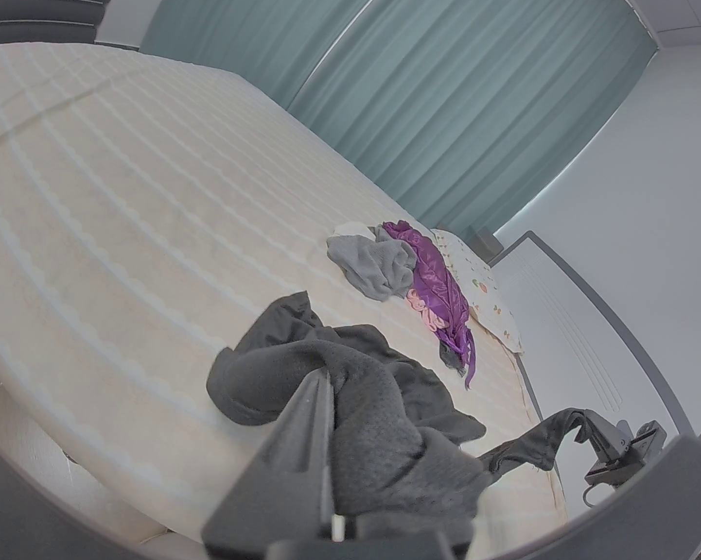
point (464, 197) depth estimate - 161.5 centimetres
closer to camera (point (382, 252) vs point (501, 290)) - point (382, 252)
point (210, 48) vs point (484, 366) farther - point (210, 48)
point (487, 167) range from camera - 146.6 centimetres
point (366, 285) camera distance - 51.6 centimetres
